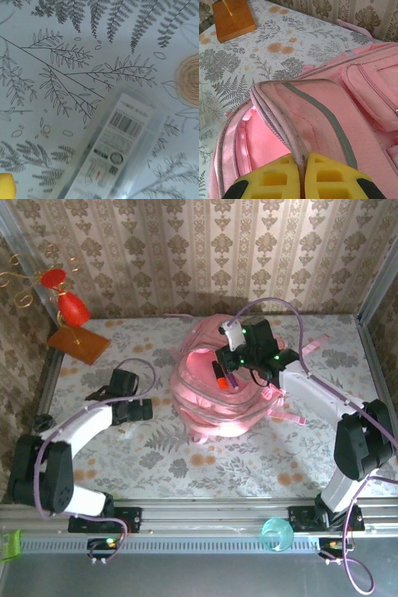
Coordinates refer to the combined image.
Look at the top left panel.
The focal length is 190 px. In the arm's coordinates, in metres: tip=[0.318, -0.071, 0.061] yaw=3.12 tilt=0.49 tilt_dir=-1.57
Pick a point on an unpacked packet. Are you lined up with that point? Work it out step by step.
Unpacked packet: at (103, 175)
Spot straight below the gripper: (108, 166)
Offset right in the image: about -0.004 m
Offset up in the image: about -0.006 m
Image right, in the arm's axes = (cos(yaw), sin(yaw)) = (cos(3.12), sin(3.12)) = (-1.000, 0.022)
Image up, in the arm's axes = (-sin(yaw), cos(yaw)) = (-0.022, -1.000)
Move = offset right * image right + offset up * image up = -0.004 * (-1.000, 0.022) + (-0.006) * (-0.022, -1.000) = (0.004, 0.006) m
New position = tip + move = (0.318, -0.071) + (0.004, 0.006) = (0.322, -0.065) m
Length of the move = sqrt(0.004^2 + 0.006^2) = 0.007 m
Lined up (within 0.02 m)? 0.007 < 0.02, so yes
